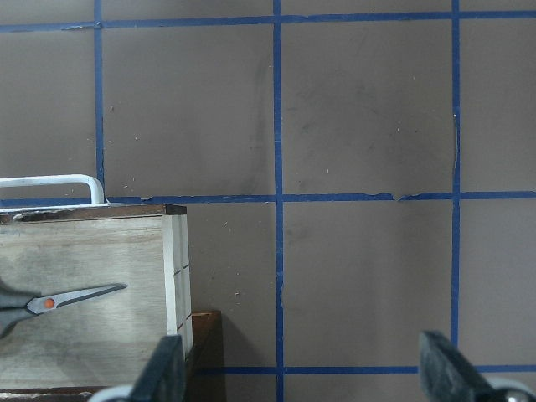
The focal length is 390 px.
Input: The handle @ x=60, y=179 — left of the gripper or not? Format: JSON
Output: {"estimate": true}
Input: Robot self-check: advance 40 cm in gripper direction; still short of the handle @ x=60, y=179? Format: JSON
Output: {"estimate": false}
